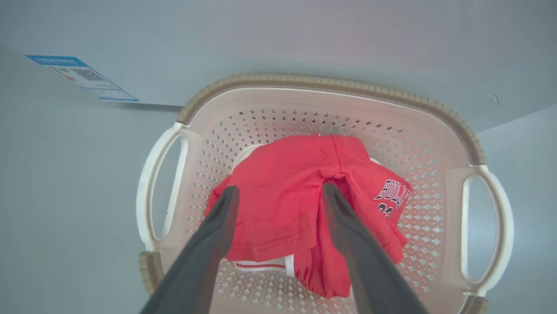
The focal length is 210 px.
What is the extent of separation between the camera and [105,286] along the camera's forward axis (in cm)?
26.1

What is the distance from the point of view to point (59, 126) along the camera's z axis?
26.6cm

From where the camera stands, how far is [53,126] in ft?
0.870

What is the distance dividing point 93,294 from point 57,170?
165 mm

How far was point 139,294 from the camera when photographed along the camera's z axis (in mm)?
267

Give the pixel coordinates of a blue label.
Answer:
[82,78]

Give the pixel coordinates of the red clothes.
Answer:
(282, 204)

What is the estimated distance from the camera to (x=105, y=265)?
26.3cm

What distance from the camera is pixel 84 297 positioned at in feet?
0.840

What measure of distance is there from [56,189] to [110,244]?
0.099m

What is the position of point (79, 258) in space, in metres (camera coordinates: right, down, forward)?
(-0.252, 0.113, 0.258)

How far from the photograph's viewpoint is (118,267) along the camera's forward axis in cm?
26.5

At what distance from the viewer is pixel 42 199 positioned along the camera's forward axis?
255mm

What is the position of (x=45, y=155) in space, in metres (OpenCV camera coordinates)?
(-0.302, -0.017, 0.261)

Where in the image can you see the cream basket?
[331, 83]
